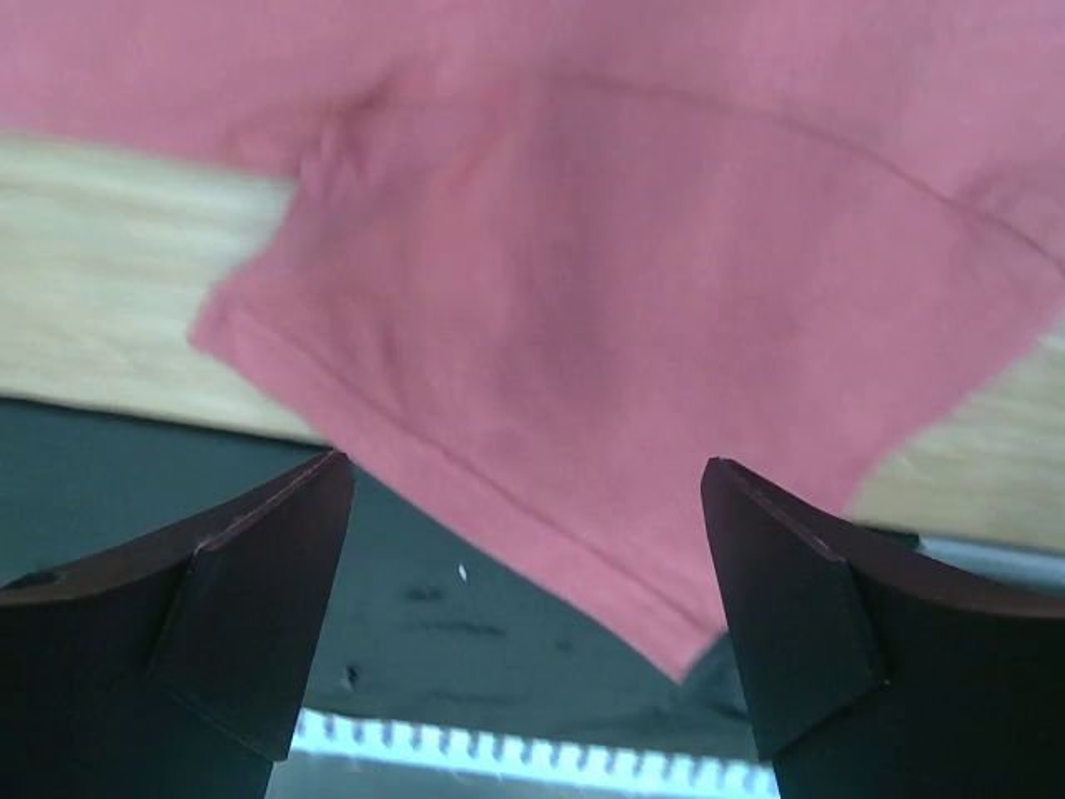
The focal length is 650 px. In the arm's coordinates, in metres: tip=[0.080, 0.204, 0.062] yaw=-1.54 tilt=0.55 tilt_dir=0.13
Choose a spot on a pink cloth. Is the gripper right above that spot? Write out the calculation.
Pink cloth: at (601, 245)
Spot straight below the gripper: (537, 397)
Gap right in the image: about 0.017 m
Gap up in the image: about 0.046 m
Image right, in the arm's axes = (cos(yaw), sin(yaw)) = (cos(-1.54), sin(-1.54)) = (0.031, -1.000)
Image up, in the arm's axes = (-sin(yaw), cos(yaw)) = (1.000, 0.031)
Move = gap right * image right + gap up * image up = 0.017 * (0.031, -1.000) + 0.046 * (1.000, 0.031) = (0.047, -0.016) m
Target = tip + move = (0.080, 0.204) + (0.047, -0.016) = (0.127, 0.188) m
Length of the move = sqrt(0.047^2 + (-0.016)^2) = 0.050 m
Lined up (within 0.02 m)? 0.050 >= 0.02, so no
